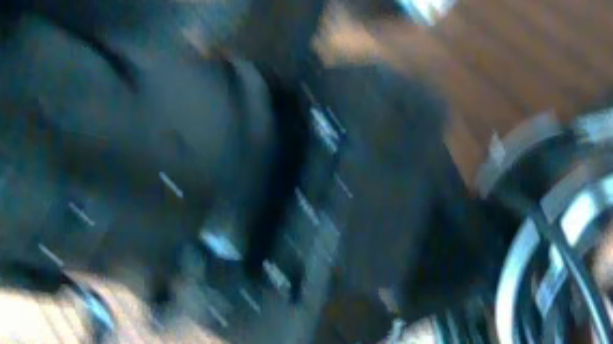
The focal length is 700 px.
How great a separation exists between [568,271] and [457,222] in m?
0.04

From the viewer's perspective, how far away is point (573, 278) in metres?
0.20

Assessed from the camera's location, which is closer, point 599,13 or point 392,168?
point 392,168

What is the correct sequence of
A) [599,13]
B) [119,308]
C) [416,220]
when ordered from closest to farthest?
[416,220] < [599,13] < [119,308]

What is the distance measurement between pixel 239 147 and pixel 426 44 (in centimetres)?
13.9

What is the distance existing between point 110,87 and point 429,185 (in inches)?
2.56

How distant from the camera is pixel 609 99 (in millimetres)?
218

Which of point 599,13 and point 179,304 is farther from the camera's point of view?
point 599,13

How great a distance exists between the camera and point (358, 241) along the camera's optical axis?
0.13 m

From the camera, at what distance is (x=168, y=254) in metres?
0.14

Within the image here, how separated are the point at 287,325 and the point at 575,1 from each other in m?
0.16

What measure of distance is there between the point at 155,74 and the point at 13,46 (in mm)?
26

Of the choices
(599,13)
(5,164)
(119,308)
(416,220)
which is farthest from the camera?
(119,308)

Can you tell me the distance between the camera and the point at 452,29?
25.7 cm

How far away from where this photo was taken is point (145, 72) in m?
0.14

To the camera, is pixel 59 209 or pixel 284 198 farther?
pixel 284 198

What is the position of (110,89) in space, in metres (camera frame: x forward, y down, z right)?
(0.132, -0.015, -0.035)

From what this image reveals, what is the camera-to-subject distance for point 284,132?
151 millimetres

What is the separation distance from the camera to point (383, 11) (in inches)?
6.77

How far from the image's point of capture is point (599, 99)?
220 mm

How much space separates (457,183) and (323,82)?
56 millimetres

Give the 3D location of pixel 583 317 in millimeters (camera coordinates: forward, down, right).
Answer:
(208, 45, 86)

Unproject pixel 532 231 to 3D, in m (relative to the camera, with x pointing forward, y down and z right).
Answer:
(0.207, 0.018, 0.069)
